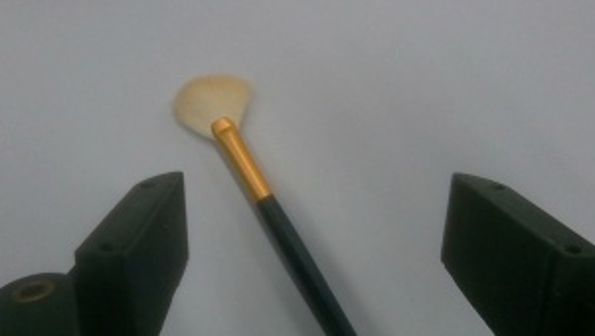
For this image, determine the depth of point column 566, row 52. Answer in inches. around 8.0 in
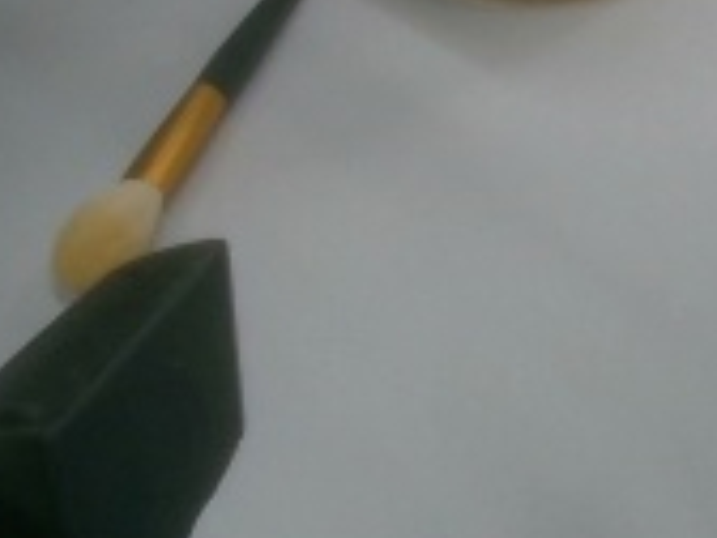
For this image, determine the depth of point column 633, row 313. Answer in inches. around 8.8 in
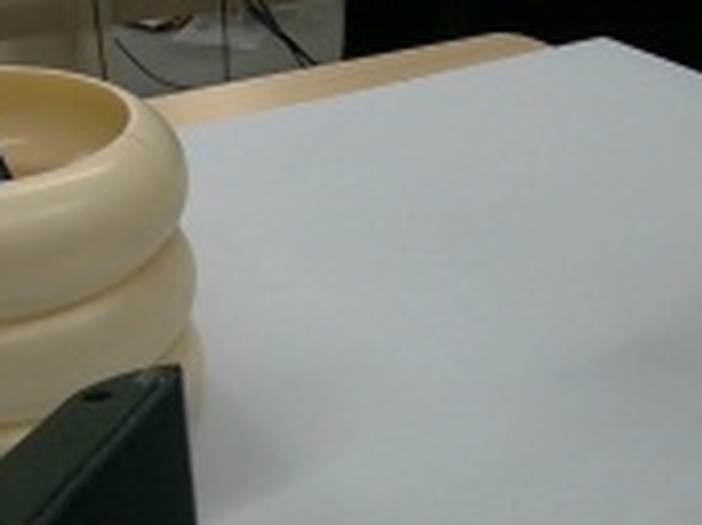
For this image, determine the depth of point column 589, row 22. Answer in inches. around 53.3 in
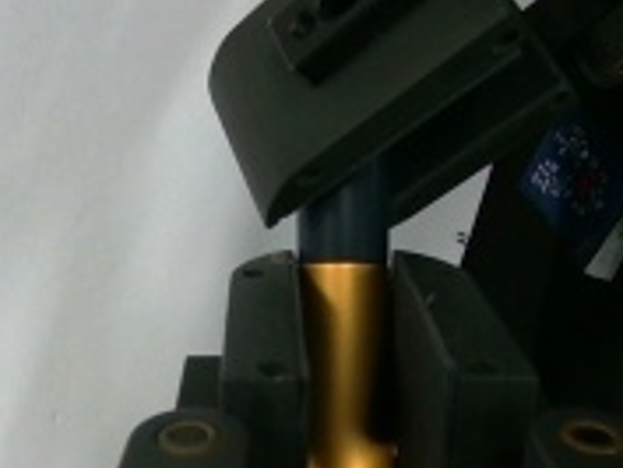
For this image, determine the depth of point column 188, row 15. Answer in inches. around 6.8 in
